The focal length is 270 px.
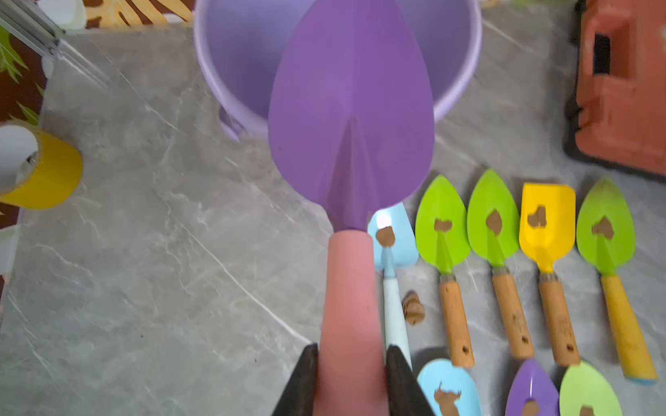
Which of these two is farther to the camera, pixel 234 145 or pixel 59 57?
pixel 59 57

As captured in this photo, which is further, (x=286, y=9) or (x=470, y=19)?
(x=286, y=9)

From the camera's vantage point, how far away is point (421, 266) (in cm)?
32.2

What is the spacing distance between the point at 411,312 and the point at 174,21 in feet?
1.780

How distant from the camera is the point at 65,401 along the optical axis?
310 mm

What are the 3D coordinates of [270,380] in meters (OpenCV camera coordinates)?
(-0.068, 0.177, 0.302)

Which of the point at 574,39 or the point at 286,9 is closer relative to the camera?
the point at 286,9

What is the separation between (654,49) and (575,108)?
0.341 feet

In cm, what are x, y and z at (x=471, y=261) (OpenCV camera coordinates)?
(16.8, 6.1, 31.9)

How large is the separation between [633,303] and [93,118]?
72.6 centimetres

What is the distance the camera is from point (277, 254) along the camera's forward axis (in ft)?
1.101

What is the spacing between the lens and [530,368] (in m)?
0.272

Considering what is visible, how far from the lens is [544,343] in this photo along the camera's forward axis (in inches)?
11.53

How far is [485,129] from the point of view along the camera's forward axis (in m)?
0.362

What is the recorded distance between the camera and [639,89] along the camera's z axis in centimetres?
30.1

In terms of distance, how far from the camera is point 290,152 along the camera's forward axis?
10.9 centimetres

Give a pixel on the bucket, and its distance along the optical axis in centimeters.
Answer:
(236,54), 22.6 centimeters

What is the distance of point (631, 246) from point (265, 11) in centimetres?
47.3

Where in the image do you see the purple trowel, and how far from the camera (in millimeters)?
(350,96), 111 millimeters
